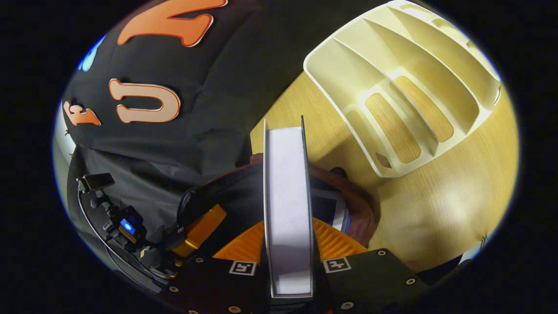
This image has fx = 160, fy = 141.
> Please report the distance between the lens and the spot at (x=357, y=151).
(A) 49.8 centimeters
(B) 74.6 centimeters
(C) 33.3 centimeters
(C)
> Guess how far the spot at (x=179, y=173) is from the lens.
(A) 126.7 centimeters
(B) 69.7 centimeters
(B)
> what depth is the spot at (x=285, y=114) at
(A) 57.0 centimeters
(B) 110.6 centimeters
(A)
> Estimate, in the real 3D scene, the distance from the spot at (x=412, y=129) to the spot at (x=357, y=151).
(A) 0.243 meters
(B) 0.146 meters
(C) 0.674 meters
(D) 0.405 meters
(B)
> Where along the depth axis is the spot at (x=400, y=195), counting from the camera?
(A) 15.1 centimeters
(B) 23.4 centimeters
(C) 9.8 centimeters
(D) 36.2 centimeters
(B)
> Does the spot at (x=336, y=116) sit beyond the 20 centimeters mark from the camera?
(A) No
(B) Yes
(B)
